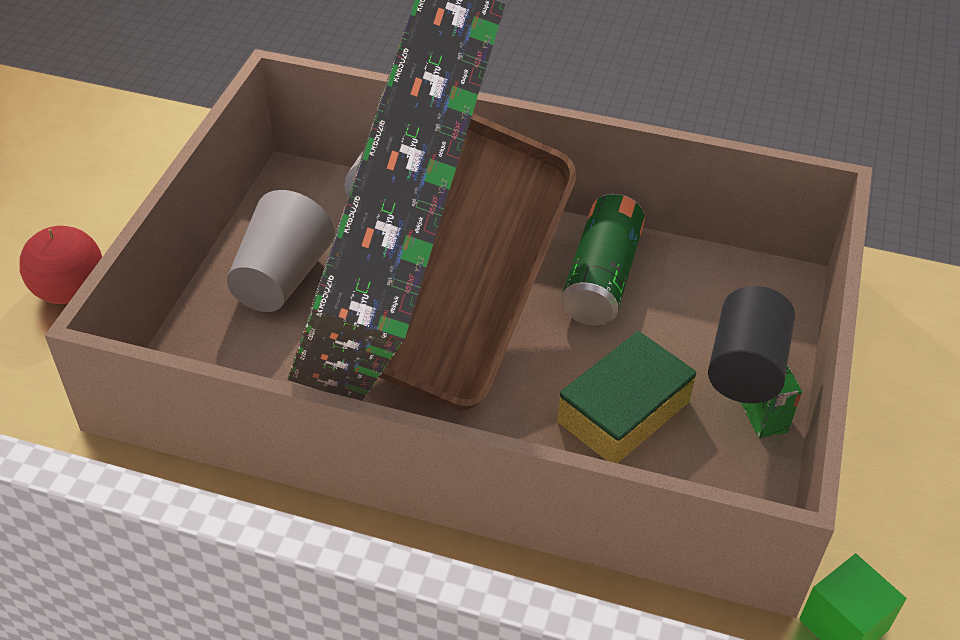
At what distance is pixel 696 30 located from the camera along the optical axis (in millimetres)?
2800

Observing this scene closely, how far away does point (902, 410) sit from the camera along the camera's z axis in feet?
3.382

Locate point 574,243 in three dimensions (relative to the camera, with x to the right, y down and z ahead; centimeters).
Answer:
(9.3, -7.5, 116.2)

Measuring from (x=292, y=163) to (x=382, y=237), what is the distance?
0.485 m

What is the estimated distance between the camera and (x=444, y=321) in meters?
1.029

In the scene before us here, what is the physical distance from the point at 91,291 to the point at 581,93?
5.993ft

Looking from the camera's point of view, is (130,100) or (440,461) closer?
(440,461)

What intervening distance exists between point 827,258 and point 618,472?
0.421 m

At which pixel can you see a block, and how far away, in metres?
(852, 603), 0.849 metres

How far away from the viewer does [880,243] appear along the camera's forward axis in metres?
2.312

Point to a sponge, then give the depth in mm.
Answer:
[625, 397], 979 mm

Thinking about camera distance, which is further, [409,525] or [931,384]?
[931,384]

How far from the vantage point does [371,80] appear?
45.08 inches

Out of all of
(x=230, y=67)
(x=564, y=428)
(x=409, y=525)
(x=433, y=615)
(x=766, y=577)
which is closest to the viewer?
(x=433, y=615)

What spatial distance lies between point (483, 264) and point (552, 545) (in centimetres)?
26.2

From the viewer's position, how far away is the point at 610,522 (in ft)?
2.865

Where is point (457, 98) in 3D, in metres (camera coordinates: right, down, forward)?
(-0.016, -0.154, 0.823)

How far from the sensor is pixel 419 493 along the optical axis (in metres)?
0.919

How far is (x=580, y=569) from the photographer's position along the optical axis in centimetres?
91.8
